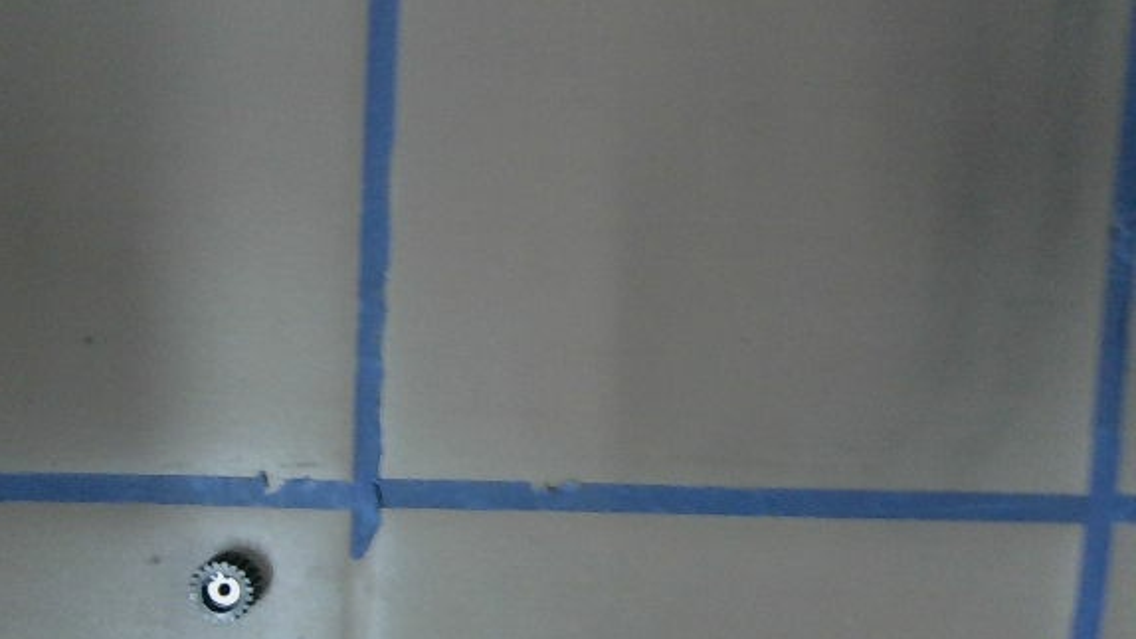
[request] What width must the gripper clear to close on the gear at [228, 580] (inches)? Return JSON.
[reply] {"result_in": 0.9}
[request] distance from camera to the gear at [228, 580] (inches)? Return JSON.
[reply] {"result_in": 12.2}
